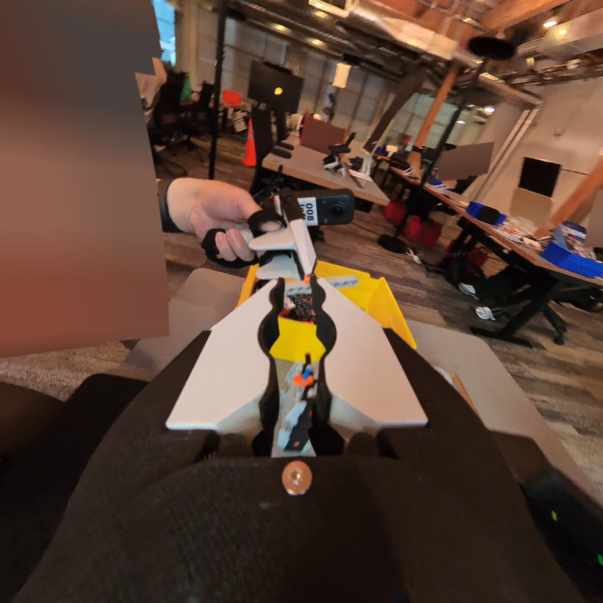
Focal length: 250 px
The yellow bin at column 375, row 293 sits 2 feet from the camera.
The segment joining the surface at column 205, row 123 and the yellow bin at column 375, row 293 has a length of 16 feet.
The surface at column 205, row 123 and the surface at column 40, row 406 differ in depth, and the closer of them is the surface at column 40, row 406.
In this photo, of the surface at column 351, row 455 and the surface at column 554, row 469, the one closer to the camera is the surface at column 351, row 455.
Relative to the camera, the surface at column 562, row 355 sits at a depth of 7 feet.
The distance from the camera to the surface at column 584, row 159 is 14 feet.
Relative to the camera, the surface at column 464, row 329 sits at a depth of 7 feet.
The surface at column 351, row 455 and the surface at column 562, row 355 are 11 feet apart.
